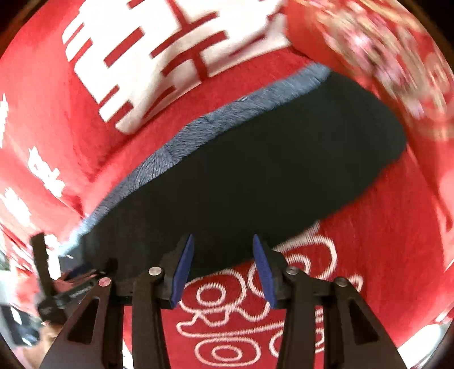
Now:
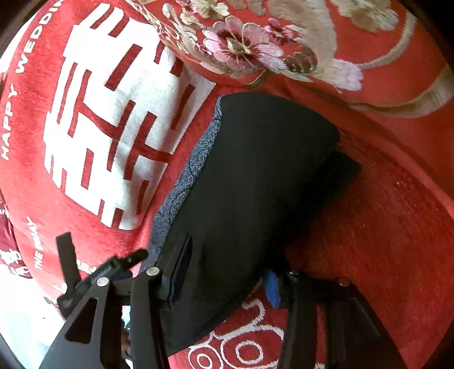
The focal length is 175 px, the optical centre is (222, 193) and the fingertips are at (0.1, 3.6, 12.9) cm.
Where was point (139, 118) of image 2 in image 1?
[213, 30]
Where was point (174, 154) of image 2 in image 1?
[213, 79]
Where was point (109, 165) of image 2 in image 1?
[156, 51]
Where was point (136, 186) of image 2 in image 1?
[162, 87]
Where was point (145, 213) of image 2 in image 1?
[147, 120]
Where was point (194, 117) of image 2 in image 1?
[252, 59]
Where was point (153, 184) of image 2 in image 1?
[176, 95]
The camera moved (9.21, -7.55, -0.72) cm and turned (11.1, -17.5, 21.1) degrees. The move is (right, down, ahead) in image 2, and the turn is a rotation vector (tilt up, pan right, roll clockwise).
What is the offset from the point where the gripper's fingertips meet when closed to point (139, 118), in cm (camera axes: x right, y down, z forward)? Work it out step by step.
Same point in image 1: (213, 30)
Lens distortion: too large to triangulate
Depth ≈ 22.2 cm
Right of the camera ≈ -12.4 cm
Down from the camera ≈ -11.0 cm
Offset = (right, down, depth) - fingertips = (-12.4, -11.0, 22.2) - (0.1, 3.6, 12.9) = (-12.5, -14.6, 9.3) cm
Between the fingers? no
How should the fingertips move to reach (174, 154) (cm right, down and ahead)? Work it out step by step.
Same point in image 1: (213, 79)
Lens distortion: large, but it has little effect on this depth
Corrected for the turn = (213, 79) rotated by (-11.1, 17.5, -21.1) degrees = (233, 122)
Disparity in x = 233 - 174 = 59 px
Pixels from centre = 233 - 222 = 11 px
Depth = (focal length · move right - pixels from centre · move ahead) / disparity = (175 · 9.21 - 11 · (-0.72)) / 59 = (1611.75 - (-7.92)) / 59 = 1619.67 / 59 = 27.5 cm
Right of the camera ≈ -7.9 cm
Down from the camera ≈ -6.3 cm
Offset = (right, down, depth) - fingertips = (-7.9, -6.3, 27.5) - (0.1, 3.6, 12.9) = (-8.0, -9.9, 14.6) cm
Between the fingers? no
